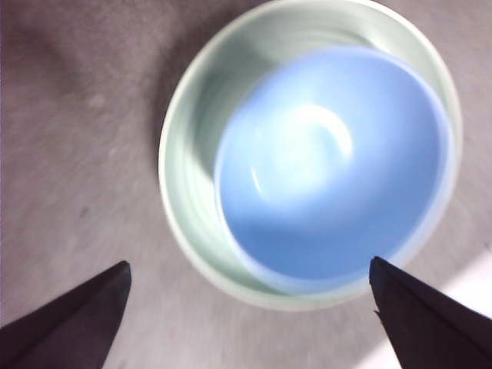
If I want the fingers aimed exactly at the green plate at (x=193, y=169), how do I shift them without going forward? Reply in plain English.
0.037 meters to the left and 0.004 meters up should do it.
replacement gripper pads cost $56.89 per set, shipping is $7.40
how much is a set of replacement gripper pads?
A set of replacement gripper pads costs $56.89.
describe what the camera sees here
A blue bowl sits inside a pale green dish on a brownish surface, with two dark gripper fingers at the bottom corners.
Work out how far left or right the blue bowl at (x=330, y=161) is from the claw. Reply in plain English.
0.053 meters to the right, approximately.
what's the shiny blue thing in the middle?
a blue bowl
